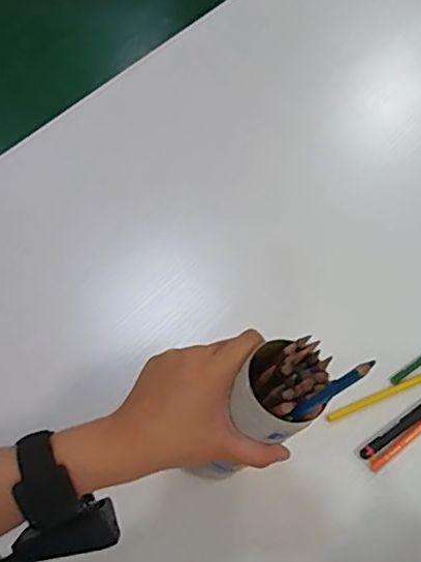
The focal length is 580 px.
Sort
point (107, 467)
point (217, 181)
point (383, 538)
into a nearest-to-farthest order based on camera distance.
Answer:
point (107, 467) → point (383, 538) → point (217, 181)

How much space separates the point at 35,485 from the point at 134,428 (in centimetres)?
7.3

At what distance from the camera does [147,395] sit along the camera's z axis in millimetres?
399

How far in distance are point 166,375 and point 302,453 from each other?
0.613 feet

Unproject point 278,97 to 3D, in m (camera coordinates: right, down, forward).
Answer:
(0.087, -0.234, 0.762)

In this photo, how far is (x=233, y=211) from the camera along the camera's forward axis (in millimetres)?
755

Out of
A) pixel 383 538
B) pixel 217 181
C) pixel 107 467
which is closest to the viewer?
pixel 107 467

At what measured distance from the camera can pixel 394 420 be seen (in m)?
0.531

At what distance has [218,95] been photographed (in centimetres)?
74.5

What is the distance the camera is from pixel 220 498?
0.501 m

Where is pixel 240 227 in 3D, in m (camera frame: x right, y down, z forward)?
(0.040, -0.068, 0.758)

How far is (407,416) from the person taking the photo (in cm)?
53.3

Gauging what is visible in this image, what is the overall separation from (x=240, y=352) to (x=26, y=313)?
1.314 feet

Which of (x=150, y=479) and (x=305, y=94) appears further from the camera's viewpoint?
(x=305, y=94)

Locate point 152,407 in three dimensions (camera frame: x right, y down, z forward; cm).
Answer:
(-4.0, 8.7, 39.1)

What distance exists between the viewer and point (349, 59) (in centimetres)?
78.1

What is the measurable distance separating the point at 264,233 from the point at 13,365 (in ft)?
1.170

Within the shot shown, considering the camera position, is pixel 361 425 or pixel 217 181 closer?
pixel 361 425

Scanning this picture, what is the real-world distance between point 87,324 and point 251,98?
357 millimetres

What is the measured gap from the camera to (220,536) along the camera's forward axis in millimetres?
490

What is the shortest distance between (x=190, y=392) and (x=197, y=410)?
0.045 ft

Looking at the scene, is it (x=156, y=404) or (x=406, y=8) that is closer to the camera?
(x=156, y=404)

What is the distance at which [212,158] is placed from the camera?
29.51 inches
